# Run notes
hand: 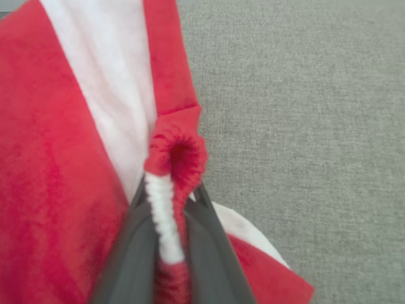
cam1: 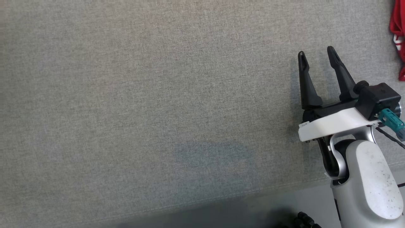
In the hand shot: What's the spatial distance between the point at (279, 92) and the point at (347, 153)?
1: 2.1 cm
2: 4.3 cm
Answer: 2
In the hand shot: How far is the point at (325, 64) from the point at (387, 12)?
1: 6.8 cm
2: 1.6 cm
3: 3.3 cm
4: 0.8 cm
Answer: 1
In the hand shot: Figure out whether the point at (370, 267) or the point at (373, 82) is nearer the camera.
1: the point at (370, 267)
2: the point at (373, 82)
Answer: 1
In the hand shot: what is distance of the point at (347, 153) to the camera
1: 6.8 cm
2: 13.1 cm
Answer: 2
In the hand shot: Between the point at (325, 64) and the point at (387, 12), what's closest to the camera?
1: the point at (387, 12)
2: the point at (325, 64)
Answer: 2
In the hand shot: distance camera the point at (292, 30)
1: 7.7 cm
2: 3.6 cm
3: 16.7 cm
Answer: 3
